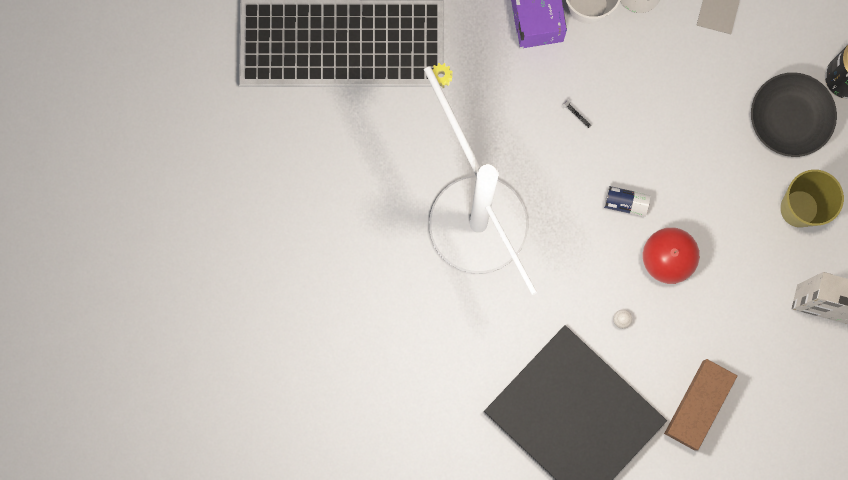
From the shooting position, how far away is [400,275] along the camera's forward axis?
8.139 feet

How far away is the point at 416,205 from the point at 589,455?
43.8cm

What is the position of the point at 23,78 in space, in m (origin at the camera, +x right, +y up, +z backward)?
(-0.591, 0.238, -2.522)

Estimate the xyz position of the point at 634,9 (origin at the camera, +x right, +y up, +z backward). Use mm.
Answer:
(309, 339, -2510)

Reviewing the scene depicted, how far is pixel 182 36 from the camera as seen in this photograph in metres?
2.529

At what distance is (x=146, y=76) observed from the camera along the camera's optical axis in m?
2.521

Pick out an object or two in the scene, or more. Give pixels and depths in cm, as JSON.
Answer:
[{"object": "keyboard", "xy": [339, 42], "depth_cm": 250.8}, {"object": "box", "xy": [700, 404], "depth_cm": 241.3}]

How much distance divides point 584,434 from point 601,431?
0.081 ft

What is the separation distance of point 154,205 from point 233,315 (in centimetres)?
20.0

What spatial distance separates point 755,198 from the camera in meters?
2.491

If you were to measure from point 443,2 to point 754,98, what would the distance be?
18.73 inches

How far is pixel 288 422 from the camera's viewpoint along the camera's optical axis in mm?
2455

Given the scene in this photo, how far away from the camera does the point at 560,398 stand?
2.431 metres

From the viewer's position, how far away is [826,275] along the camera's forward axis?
2306mm

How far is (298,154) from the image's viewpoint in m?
2.505
